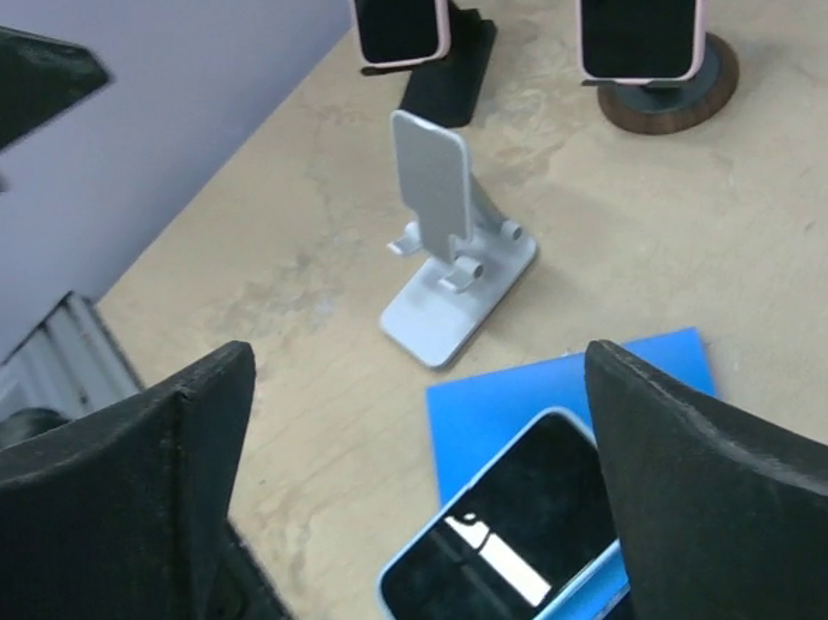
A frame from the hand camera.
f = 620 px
The separation between the fingertips and the phone stand at (495, 263) measures 10.6 in.
The side-to-side move that centers the gripper on the blue folder is 1.4 in right.
To be level with the blue folder, the gripper must still advance 3.6 in.
